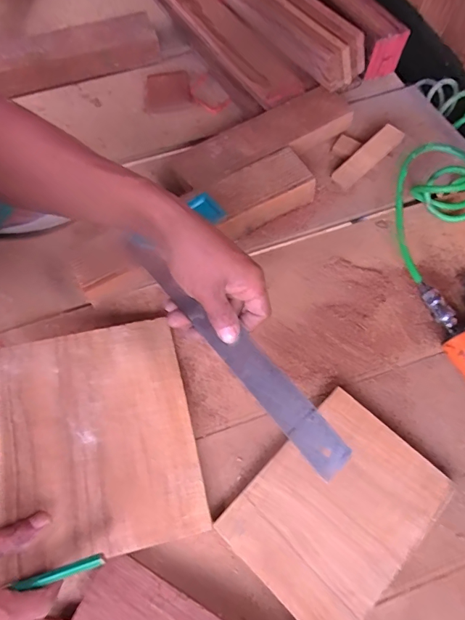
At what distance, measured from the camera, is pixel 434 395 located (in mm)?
466

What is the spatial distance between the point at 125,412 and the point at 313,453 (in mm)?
196

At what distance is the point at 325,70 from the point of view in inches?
21.85

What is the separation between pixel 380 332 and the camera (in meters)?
0.497

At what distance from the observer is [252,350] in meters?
0.408

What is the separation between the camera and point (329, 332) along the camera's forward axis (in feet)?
1.638

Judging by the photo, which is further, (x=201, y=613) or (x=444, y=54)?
(x=444, y=54)

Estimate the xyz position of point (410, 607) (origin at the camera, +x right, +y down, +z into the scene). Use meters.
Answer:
(0.160, 0.267, 0.392)

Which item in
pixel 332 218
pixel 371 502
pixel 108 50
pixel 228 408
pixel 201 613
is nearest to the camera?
pixel 201 613

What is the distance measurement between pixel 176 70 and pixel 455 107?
0.454 metres

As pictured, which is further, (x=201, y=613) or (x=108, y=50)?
(x=108, y=50)

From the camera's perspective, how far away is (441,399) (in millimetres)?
465

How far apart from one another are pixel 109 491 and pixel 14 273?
0.301m

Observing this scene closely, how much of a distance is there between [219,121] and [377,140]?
0.756 ft

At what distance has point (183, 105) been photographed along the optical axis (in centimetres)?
64.0

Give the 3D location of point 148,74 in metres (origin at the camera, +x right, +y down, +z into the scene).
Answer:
(-0.133, -0.372, 0.651)

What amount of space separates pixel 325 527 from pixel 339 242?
32.9 centimetres

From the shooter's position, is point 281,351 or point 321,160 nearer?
point 281,351

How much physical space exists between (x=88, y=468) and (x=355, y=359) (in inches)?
12.08

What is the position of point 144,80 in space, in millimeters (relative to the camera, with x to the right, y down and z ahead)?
(-139, -362, 653)

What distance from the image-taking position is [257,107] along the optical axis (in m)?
0.607

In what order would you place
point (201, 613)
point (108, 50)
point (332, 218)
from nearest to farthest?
point (201, 613) → point (332, 218) → point (108, 50)

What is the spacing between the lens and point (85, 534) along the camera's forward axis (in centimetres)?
39.0
